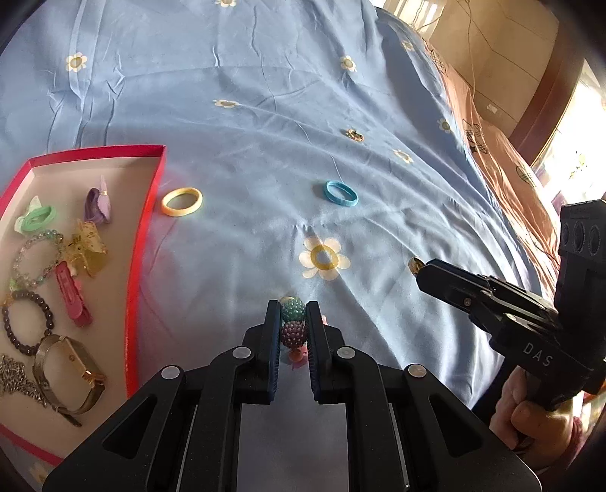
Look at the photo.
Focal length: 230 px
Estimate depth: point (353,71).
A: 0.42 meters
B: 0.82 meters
A
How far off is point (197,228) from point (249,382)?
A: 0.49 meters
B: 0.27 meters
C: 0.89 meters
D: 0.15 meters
D
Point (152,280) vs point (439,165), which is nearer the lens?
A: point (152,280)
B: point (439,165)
A
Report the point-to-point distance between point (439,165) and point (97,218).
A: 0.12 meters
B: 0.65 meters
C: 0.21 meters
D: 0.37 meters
B
